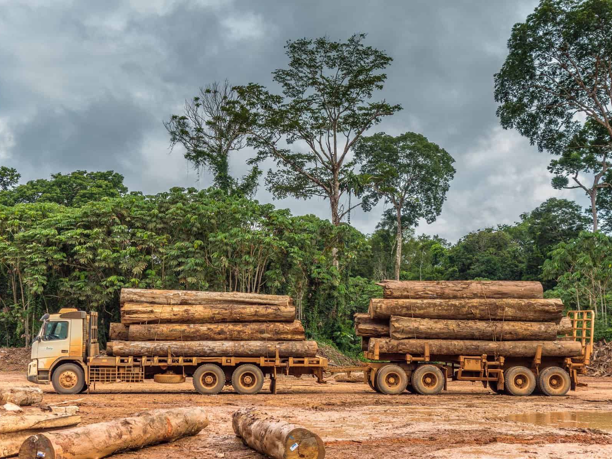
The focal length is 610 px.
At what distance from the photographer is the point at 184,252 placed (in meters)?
27.5

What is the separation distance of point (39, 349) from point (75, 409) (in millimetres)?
9225

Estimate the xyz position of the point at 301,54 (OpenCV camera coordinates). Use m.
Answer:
(-0.28, -10.18, 35.72)

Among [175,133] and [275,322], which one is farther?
[175,133]

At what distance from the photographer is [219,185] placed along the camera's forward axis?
35.0 m

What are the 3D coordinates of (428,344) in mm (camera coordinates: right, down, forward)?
(3637, 3408, 18250)

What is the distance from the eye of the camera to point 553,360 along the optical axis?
18764 mm

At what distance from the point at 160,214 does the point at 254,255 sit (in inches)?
185

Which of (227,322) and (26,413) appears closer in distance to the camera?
(26,413)

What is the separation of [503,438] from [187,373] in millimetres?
11098

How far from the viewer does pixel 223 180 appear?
35.1 meters

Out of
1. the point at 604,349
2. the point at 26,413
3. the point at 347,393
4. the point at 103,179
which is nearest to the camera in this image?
the point at 26,413

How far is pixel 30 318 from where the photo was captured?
1200 inches

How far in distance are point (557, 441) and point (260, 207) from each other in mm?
20716

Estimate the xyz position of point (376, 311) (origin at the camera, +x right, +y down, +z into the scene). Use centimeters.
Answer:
(214, 251, 1869)

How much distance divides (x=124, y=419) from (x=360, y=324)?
447 inches

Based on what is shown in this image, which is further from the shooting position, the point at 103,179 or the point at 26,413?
the point at 103,179

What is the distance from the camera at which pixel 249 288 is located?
94.3ft

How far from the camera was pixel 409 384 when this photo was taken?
18.7 meters

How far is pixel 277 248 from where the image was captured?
2794cm

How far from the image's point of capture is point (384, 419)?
12.5m

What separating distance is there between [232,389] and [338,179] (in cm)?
1990

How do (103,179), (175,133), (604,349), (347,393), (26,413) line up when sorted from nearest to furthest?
(26,413) → (347,393) → (604,349) → (175,133) → (103,179)
